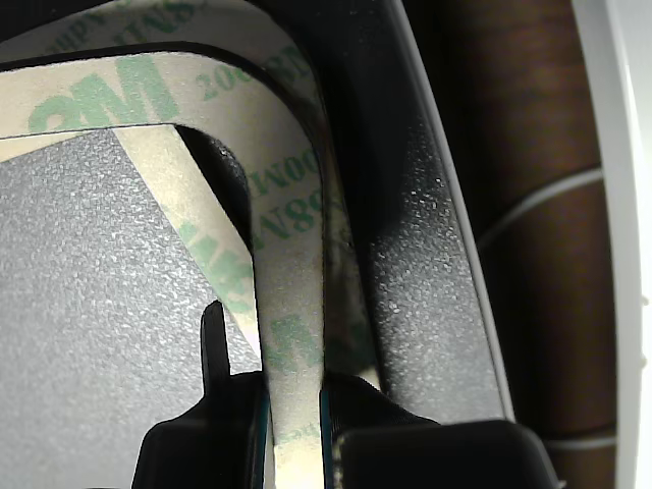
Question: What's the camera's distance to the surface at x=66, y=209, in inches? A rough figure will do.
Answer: 5 inches

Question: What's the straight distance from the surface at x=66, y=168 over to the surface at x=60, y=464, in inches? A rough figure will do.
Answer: 4 inches

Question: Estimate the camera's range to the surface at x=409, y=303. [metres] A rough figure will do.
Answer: 0.15 metres

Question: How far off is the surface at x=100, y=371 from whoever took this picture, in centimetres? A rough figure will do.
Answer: 16 centimetres

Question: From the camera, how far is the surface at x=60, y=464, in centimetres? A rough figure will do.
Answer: 18 centimetres

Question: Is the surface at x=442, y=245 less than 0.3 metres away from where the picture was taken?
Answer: yes

